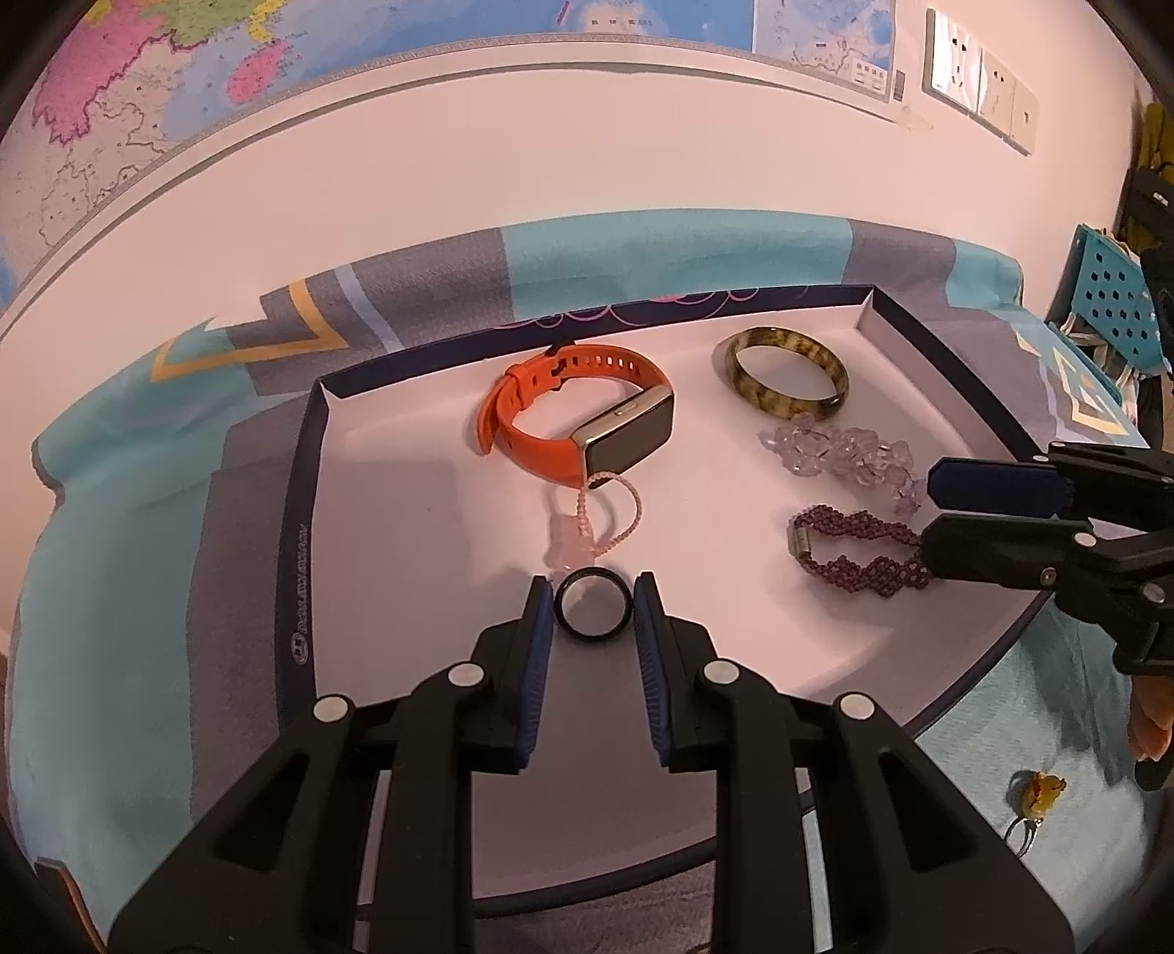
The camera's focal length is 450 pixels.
position of the orange smartwatch wrt camera, x right, y down, z forward, units m?
0.009, -0.011, 0.148

